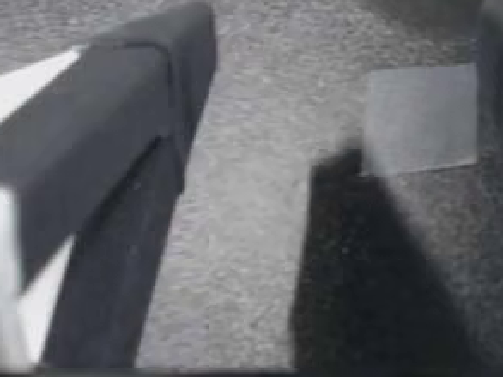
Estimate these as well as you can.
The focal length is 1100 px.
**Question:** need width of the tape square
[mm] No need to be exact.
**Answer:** Around 19mm

